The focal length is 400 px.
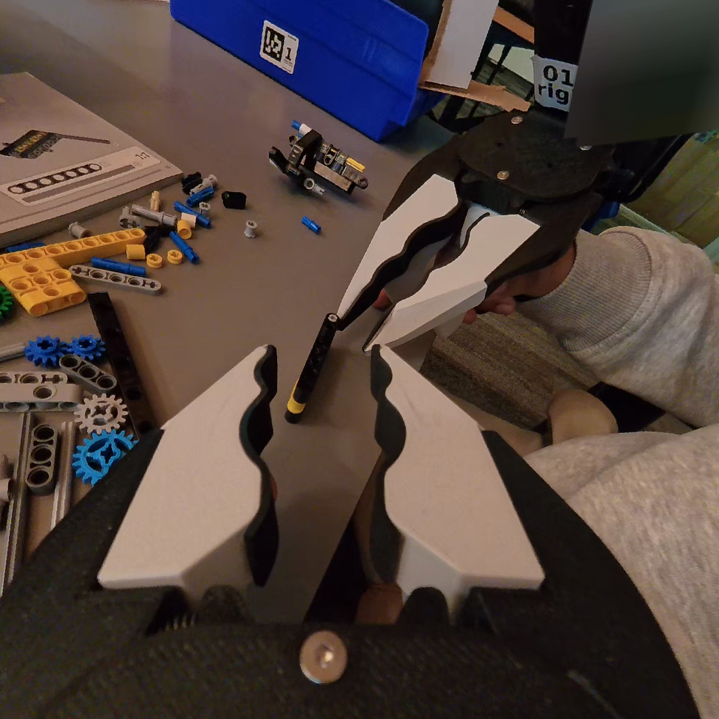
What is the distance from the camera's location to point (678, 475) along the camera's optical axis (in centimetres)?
17.2

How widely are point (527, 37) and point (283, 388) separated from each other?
5.266ft

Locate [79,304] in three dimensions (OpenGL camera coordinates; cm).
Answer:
(-12.8, 2.4, -17.2)

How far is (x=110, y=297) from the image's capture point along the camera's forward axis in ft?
0.60

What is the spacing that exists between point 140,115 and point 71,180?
11.4 centimetres

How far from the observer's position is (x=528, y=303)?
30.7 cm

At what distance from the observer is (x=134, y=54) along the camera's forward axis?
1.151 feet

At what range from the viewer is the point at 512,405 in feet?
4.57

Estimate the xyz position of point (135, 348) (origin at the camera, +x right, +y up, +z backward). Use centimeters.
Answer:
(-10.0, 0.4, -17.0)

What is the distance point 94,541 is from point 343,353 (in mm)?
166

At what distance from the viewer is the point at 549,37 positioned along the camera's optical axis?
0.630ft

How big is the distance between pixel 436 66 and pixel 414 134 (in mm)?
87

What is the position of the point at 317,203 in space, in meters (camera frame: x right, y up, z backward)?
(-0.035, 0.118, -0.314)

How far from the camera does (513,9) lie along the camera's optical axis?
52.63 inches

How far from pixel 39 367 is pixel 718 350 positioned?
1.313 feet

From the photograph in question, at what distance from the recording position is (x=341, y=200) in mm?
332

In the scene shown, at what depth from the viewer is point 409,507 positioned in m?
0.07
